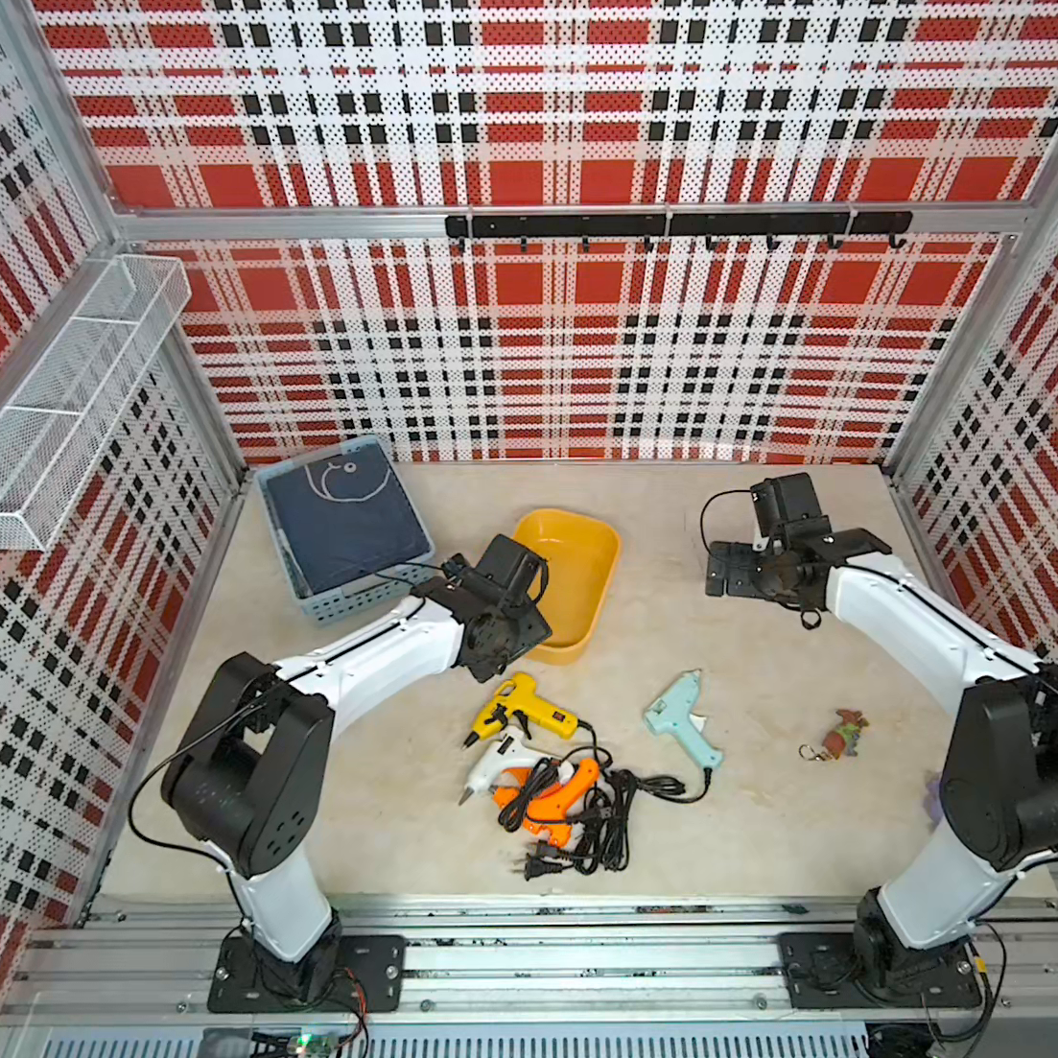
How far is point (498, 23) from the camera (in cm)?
76.0
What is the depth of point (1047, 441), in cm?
92.4
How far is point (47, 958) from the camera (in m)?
0.80
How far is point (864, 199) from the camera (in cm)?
91.2
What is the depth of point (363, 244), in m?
0.96
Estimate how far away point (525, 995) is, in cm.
74.1
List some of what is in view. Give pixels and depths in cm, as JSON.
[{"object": "dark blue folded cloth", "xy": [341, 518], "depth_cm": 108.2}, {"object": "white wire mesh shelf", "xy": [16, 489], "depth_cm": 69.5}, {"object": "red green toy keychain", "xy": [842, 740], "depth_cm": 90.4}, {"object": "aluminium base rail", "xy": [492, 989], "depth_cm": 74.2}]
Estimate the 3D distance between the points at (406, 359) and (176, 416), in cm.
37.2
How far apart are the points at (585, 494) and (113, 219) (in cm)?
76.9
